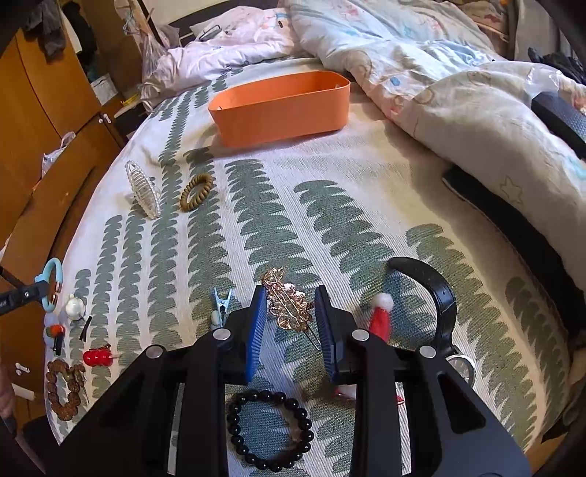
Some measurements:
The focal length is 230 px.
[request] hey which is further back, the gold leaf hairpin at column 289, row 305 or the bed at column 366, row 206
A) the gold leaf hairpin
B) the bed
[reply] B) the bed
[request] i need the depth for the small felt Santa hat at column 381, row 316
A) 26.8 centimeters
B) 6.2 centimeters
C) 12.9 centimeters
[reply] C) 12.9 centimeters
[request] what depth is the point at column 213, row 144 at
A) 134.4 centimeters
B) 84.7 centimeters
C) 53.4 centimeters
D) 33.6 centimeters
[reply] D) 33.6 centimeters
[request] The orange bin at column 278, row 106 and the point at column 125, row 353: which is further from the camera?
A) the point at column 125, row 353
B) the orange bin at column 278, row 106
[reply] B) the orange bin at column 278, row 106
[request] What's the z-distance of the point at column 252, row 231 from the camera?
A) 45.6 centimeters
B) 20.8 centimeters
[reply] B) 20.8 centimeters
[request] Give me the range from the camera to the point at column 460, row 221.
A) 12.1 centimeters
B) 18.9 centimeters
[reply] B) 18.9 centimeters
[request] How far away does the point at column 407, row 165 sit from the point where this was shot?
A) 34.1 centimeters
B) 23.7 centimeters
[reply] B) 23.7 centimeters
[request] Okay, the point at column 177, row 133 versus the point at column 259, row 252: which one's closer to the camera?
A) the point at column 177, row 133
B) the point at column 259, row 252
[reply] B) the point at column 259, row 252
